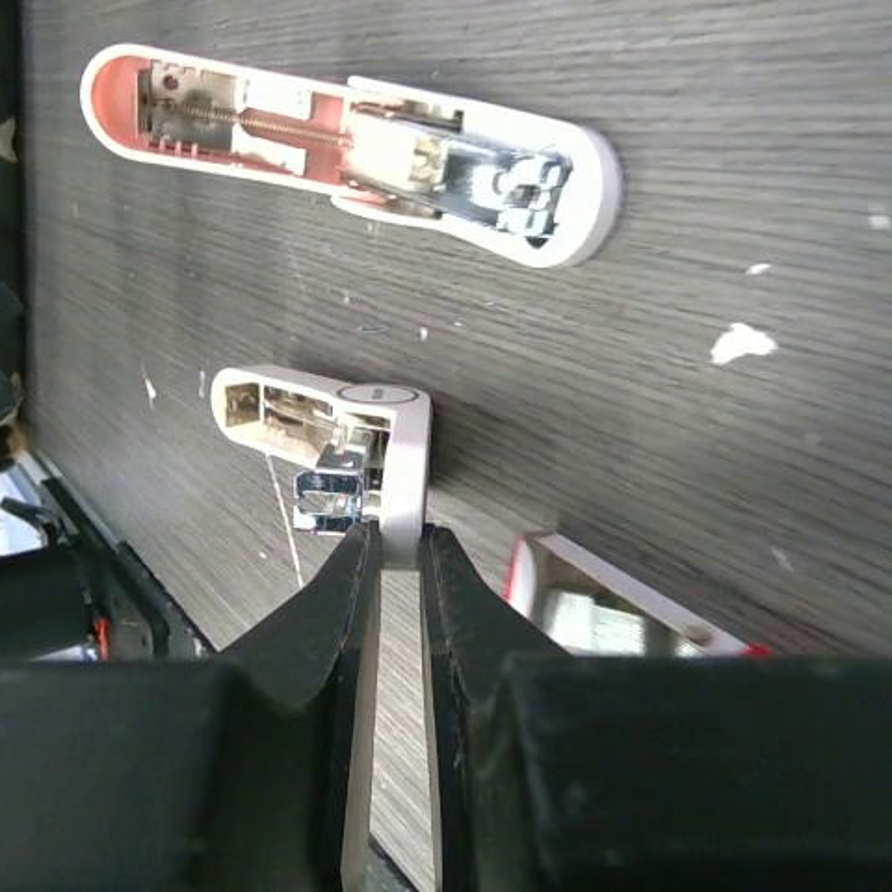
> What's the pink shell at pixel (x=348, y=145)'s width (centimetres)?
3 centimetres
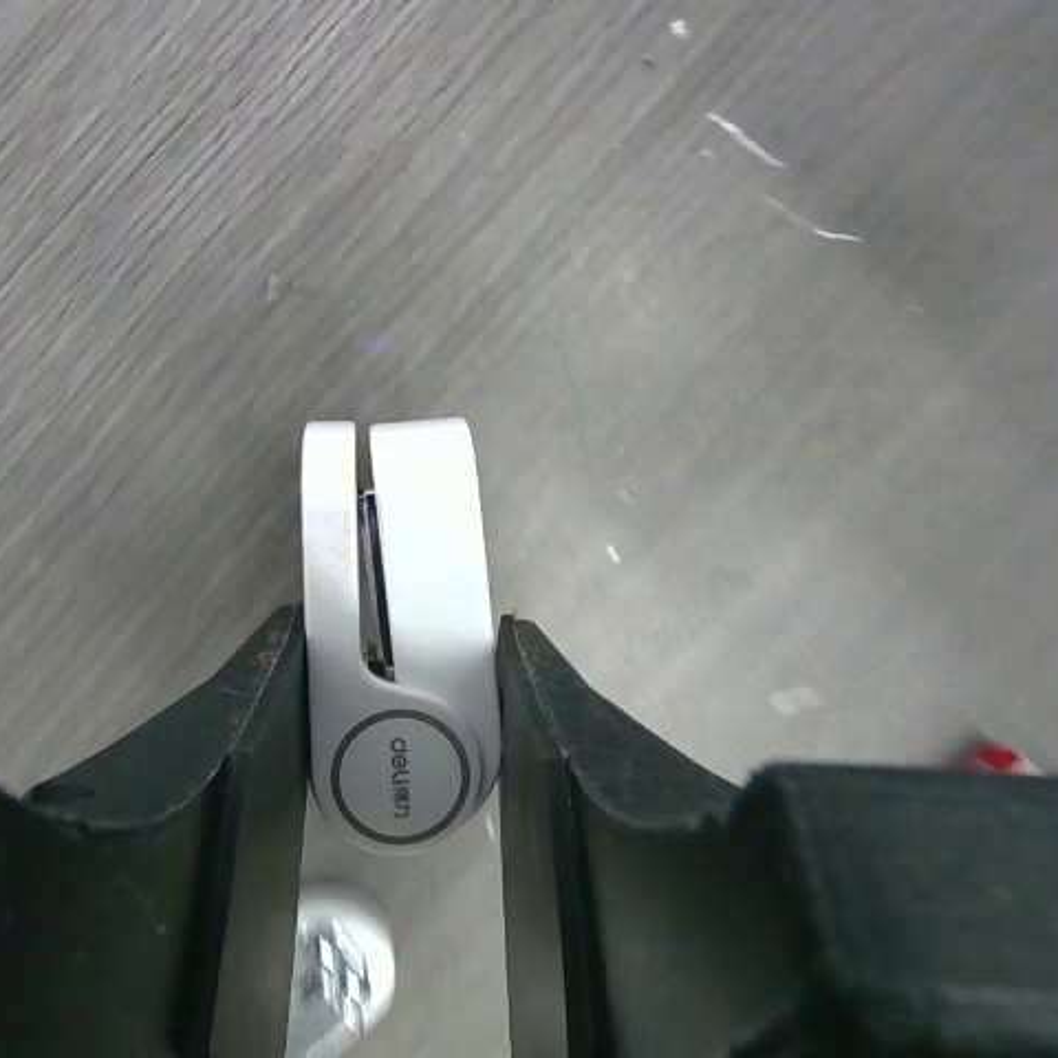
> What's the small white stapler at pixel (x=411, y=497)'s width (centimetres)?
3 centimetres
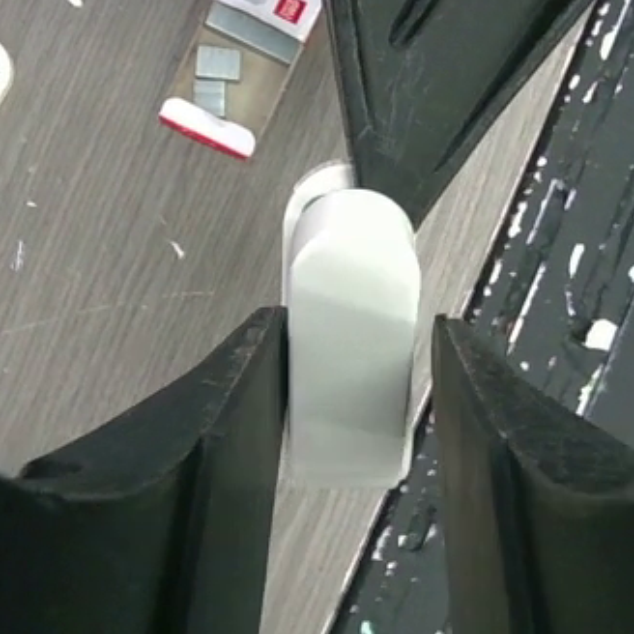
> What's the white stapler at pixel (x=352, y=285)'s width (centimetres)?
2 centimetres
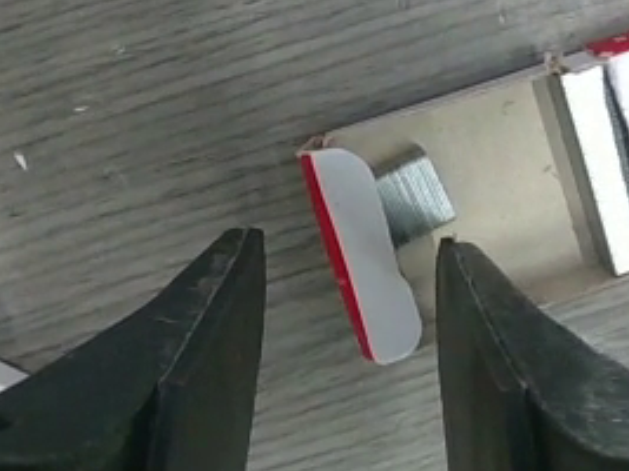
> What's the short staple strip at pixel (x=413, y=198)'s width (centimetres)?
1 centimetre
